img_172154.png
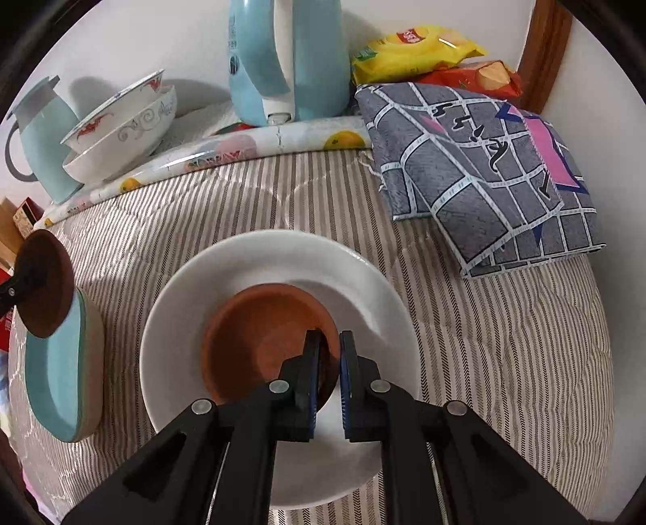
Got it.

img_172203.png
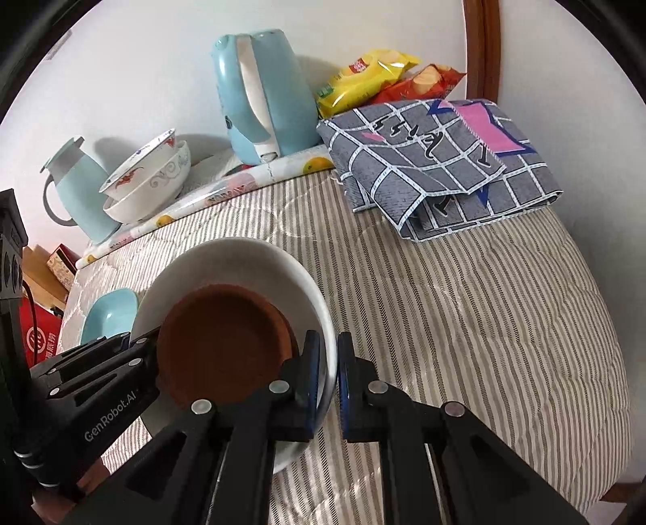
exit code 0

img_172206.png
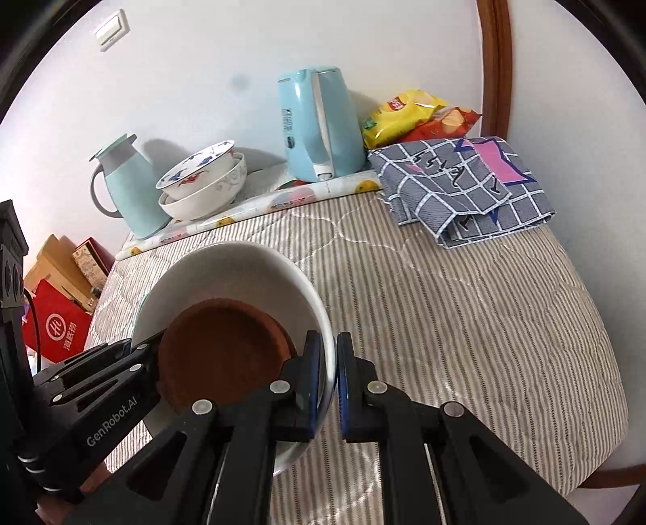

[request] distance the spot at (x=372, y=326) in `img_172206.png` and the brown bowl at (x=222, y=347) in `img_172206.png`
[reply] About 17.1 centimeters.
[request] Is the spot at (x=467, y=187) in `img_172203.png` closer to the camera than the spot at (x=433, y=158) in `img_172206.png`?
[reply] Yes.
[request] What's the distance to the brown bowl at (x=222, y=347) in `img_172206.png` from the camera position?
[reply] About 12.4 centimeters.
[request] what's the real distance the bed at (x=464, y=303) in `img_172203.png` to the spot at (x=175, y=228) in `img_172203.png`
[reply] About 38.5 centimeters.
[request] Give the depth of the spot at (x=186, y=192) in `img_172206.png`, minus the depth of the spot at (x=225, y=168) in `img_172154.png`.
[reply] 14.8 centimeters.
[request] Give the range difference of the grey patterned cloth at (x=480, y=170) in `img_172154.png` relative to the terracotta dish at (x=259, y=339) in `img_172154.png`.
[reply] About 3.6 centimeters.
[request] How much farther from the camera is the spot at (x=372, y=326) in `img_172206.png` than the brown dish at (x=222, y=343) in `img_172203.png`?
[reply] 12.8 centimeters.
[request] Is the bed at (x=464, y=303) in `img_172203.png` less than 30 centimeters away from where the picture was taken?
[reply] Yes.
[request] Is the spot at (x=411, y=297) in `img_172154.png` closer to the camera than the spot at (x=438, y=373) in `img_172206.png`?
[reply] Yes.
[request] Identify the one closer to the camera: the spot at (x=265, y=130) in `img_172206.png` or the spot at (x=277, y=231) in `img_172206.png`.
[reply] The spot at (x=277, y=231) in `img_172206.png`.
